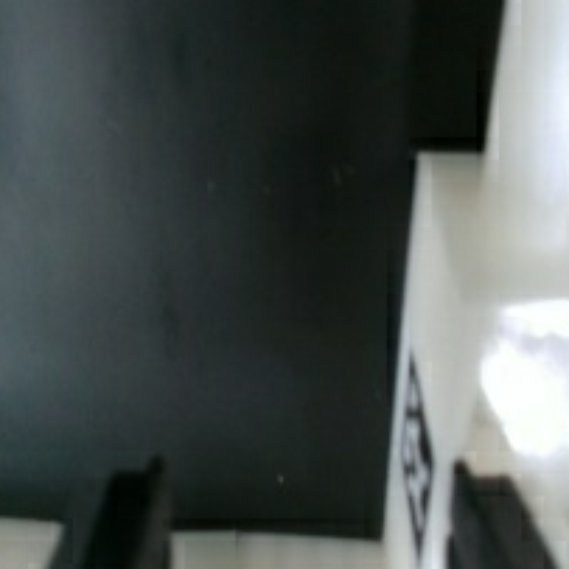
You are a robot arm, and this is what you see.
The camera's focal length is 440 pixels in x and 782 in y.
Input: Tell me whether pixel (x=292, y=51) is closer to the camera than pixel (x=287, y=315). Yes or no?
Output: Yes
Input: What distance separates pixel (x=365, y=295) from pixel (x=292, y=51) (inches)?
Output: 1.5 inches
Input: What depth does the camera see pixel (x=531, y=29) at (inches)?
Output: 3.1 inches
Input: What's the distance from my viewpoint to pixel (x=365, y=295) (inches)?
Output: 4.2 inches
